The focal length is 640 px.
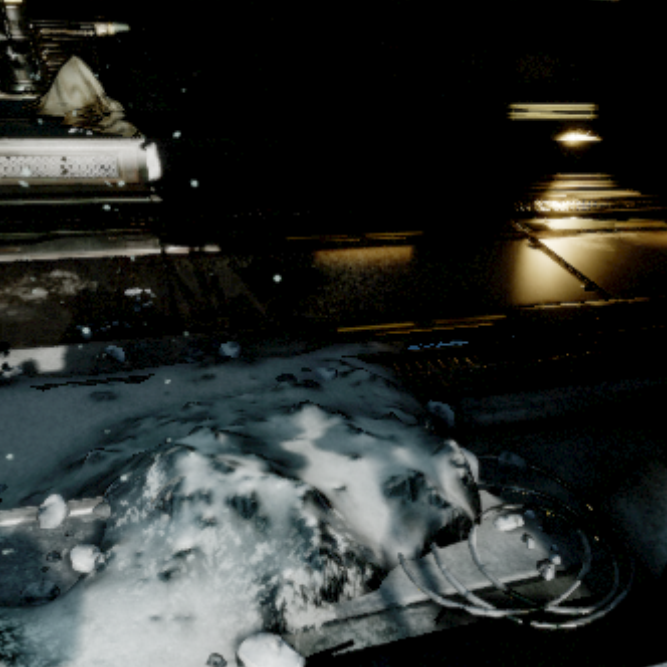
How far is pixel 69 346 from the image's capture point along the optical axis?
4232 millimetres

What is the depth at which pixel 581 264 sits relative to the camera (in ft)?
20.0

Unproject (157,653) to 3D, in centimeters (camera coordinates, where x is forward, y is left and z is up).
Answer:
(187, 53, -98)

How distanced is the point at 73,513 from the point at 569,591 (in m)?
1.88

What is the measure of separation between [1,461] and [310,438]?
1.61m

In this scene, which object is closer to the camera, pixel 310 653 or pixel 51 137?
pixel 310 653

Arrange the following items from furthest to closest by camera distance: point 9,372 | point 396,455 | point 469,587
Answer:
point 9,372
point 396,455
point 469,587

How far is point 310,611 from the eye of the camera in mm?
2072

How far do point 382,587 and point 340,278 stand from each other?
3.56 meters

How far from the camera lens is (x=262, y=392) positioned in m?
3.65

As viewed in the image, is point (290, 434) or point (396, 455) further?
point (290, 434)

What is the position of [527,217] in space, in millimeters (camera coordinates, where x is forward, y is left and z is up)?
(7130, -2119, 1209)

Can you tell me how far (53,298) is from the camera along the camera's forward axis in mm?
4881

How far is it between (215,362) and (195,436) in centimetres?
144

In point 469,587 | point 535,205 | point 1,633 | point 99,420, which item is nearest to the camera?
point 1,633

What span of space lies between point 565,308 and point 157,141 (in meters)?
4.58

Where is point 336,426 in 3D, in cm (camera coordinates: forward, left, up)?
(293, -2, -44)

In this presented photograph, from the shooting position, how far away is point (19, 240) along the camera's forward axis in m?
5.82

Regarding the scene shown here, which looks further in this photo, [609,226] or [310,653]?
[609,226]

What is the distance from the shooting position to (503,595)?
2.20m

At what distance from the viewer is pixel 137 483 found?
245 cm

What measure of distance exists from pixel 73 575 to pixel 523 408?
9.18 feet

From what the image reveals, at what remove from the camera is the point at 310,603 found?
2074 mm
